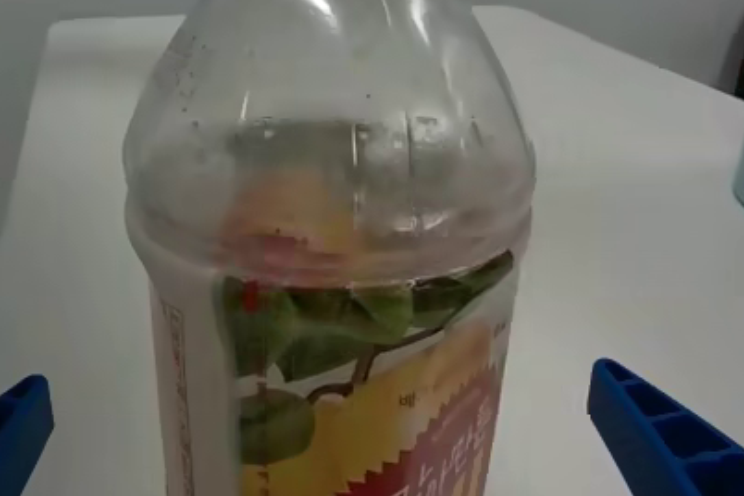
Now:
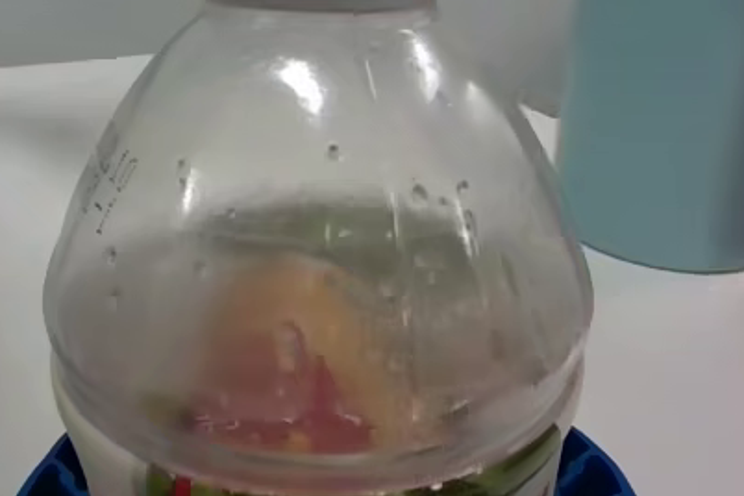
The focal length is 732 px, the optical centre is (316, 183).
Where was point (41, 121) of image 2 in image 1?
hidden
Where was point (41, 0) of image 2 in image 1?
out of view
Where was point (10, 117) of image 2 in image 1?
[148, 62]
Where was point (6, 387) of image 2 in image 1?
[142, 328]
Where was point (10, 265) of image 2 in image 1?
hidden
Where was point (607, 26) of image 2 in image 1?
out of view
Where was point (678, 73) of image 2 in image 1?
out of view
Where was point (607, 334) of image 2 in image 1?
out of view
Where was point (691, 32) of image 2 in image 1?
out of view
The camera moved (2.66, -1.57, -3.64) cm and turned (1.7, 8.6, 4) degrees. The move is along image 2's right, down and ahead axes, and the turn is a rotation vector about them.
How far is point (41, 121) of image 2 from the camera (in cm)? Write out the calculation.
Same point in image 1: hidden, so can't triangulate
Depth ≈ 68.4 cm
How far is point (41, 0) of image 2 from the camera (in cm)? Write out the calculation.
Same point in image 1: out of view, so can't triangulate
Depth ≈ 130.3 cm
